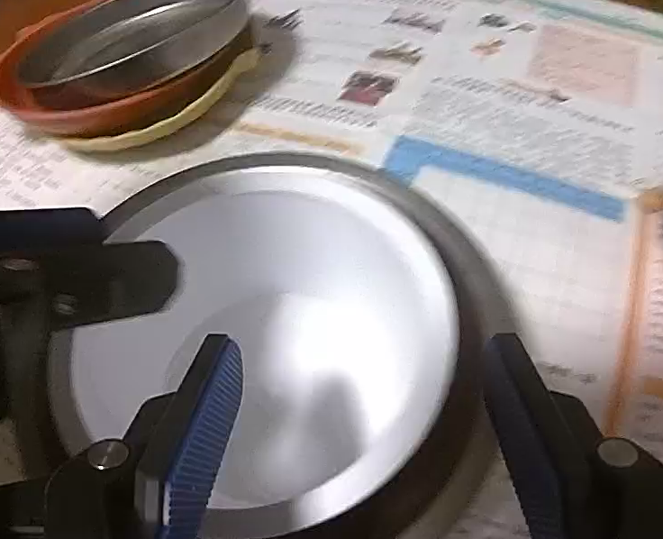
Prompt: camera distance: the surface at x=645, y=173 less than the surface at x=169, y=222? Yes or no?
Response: no

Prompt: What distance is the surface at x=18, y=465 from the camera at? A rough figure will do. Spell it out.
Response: one hundred seventy-three millimetres

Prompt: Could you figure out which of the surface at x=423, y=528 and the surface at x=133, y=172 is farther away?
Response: the surface at x=133, y=172

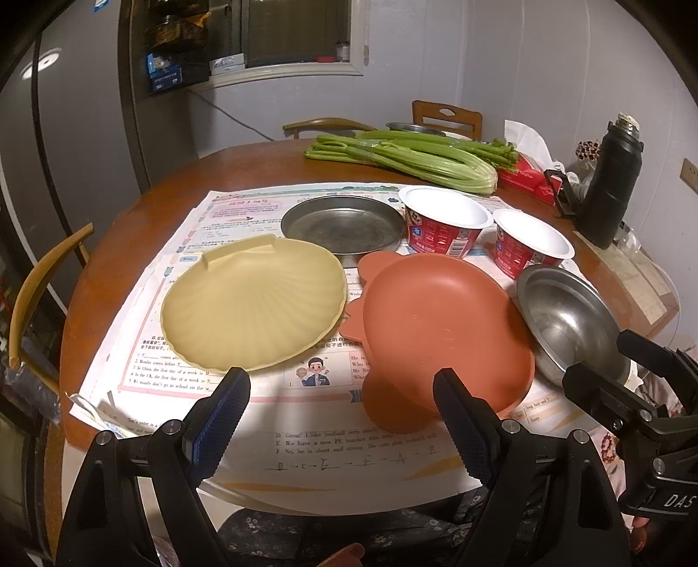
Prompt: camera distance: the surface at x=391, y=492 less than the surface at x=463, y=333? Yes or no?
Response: yes

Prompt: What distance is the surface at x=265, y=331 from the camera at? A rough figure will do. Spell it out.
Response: one hundred ninety-five millimetres

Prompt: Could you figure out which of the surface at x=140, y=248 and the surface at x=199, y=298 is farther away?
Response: the surface at x=140, y=248

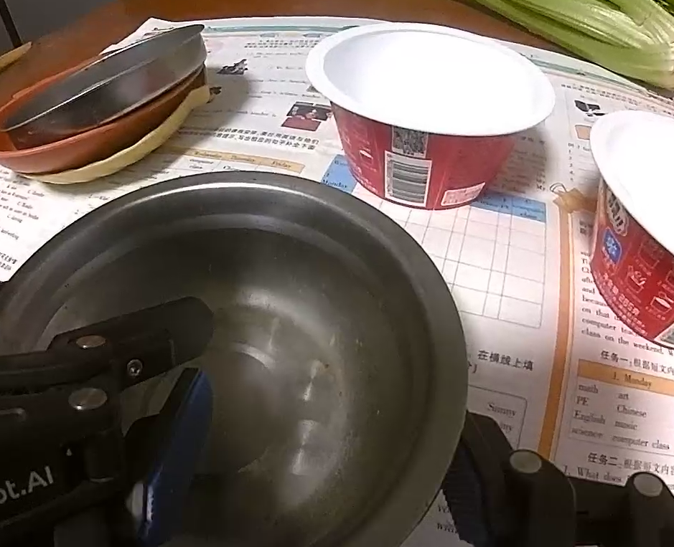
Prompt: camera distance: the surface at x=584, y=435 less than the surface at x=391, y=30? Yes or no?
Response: yes

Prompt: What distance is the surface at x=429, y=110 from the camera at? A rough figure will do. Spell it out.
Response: two hundred eleven millimetres

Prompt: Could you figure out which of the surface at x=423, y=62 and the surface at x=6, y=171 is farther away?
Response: the surface at x=6, y=171

